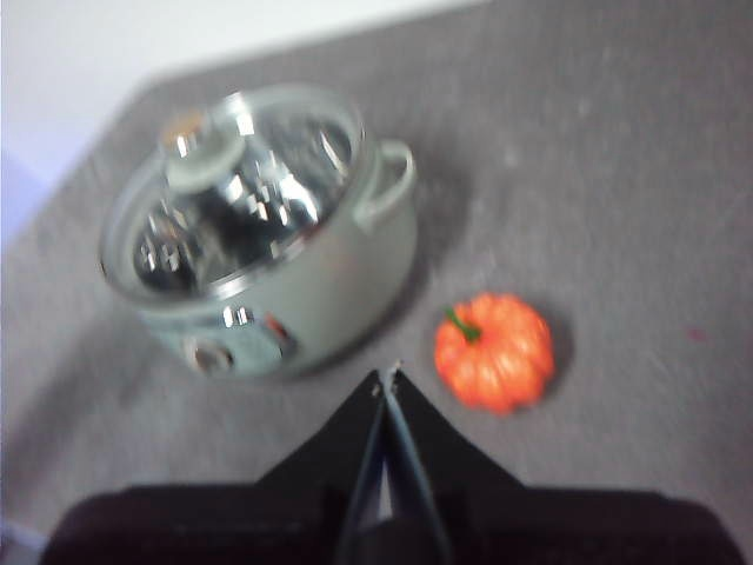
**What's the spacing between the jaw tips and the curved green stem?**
about 22.9 cm

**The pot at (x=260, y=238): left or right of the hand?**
left

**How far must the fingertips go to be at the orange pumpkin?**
about 22.5 cm

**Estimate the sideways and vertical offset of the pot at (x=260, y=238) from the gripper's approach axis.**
left: 13.0 cm, then down: 8.7 cm

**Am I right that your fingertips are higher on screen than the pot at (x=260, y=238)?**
no

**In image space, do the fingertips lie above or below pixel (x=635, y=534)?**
above

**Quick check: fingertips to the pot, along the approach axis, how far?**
about 41.9 cm

